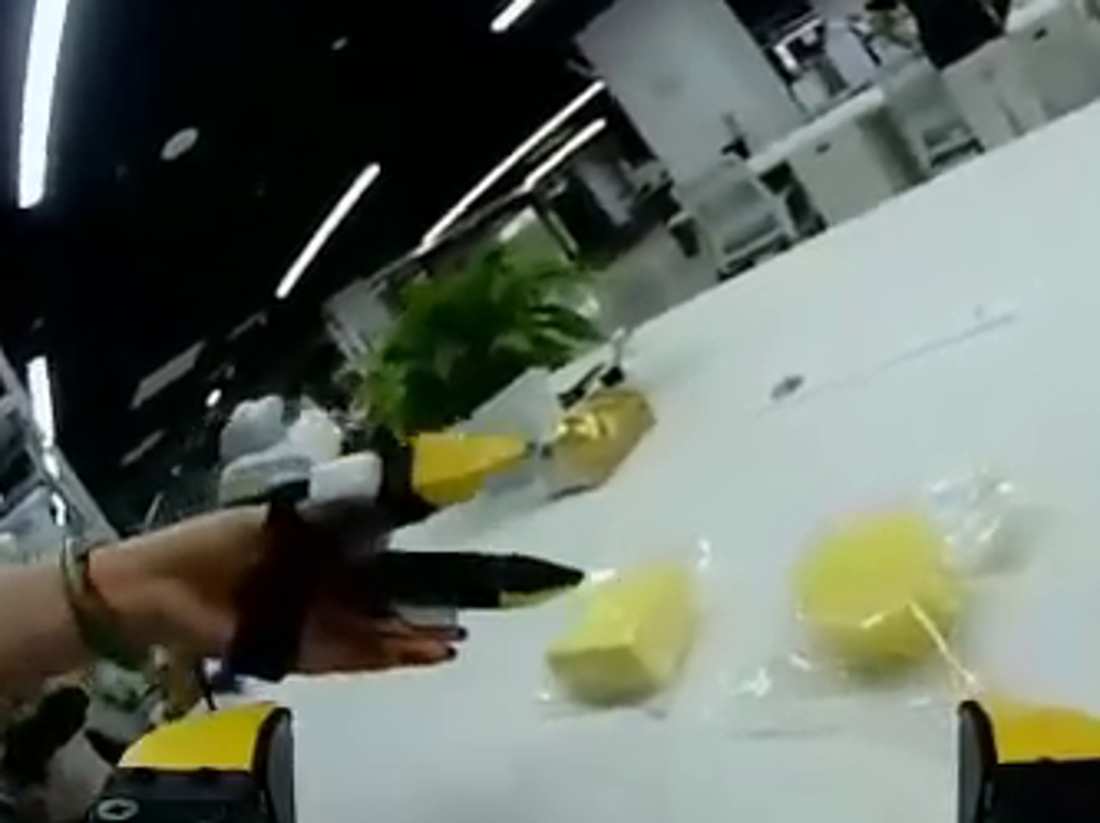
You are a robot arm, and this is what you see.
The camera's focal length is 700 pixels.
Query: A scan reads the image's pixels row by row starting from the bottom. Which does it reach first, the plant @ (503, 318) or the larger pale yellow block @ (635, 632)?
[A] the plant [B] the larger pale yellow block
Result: B
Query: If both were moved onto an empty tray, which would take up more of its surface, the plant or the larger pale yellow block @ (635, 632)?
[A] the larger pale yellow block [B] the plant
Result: B
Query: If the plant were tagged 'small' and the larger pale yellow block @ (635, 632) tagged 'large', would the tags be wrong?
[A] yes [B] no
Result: A
